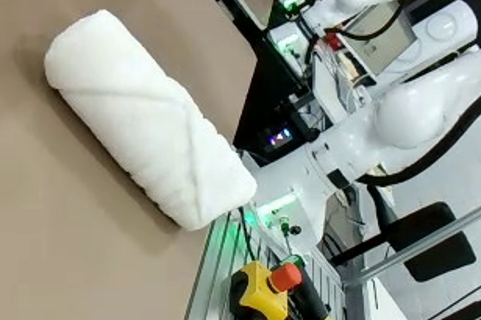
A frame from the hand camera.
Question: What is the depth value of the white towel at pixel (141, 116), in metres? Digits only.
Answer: 0.458

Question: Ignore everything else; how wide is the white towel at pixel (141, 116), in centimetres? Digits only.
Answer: 8.4

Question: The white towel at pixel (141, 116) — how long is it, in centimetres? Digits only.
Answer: 20.9

